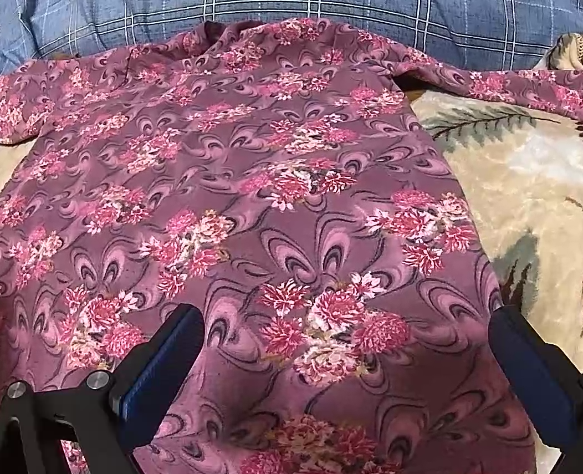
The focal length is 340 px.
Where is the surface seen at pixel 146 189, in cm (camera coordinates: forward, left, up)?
(24.6, 11.4, 3.4)

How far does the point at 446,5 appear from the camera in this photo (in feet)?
1.156

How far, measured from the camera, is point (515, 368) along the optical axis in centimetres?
8.2

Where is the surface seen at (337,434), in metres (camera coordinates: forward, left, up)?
(0.144, -0.018, -0.096)

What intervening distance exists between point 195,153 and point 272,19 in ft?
0.916

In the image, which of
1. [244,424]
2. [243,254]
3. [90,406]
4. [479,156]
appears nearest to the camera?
[90,406]

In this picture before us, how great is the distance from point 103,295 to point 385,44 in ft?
1.424

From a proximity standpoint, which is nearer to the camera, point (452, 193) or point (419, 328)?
point (419, 328)

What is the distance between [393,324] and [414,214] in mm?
67

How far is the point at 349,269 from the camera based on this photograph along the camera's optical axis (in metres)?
0.184

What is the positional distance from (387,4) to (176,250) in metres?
0.412

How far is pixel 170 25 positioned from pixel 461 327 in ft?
1.753

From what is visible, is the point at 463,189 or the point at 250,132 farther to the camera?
the point at 250,132

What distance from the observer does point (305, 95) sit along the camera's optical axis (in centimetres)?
32.0

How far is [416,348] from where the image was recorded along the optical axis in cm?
15.6

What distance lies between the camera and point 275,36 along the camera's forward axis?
394 millimetres

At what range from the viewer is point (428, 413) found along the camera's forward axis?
0.139 m

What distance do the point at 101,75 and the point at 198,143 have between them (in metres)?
0.319

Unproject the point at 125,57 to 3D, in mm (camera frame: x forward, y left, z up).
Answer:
(430, 270, 265)

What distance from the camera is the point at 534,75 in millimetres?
335

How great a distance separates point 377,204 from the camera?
0.654ft

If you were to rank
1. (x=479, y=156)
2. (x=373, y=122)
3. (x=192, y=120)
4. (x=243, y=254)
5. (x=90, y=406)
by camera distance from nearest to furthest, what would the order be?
1. (x=90, y=406)
2. (x=243, y=254)
3. (x=479, y=156)
4. (x=373, y=122)
5. (x=192, y=120)

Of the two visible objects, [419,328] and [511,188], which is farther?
[511,188]
